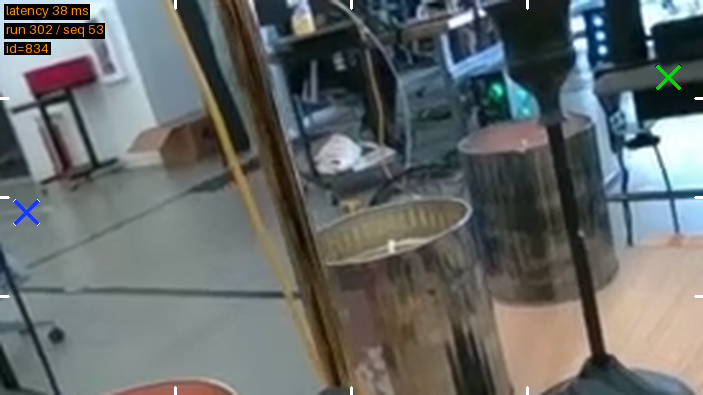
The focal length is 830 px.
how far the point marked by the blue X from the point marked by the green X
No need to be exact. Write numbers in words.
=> Five hundred twenty-nine centimetres.
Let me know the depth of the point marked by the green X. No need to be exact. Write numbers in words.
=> One hundred one centimetres.
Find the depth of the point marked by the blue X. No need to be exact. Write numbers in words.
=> Five hundred sixty-three centimetres.
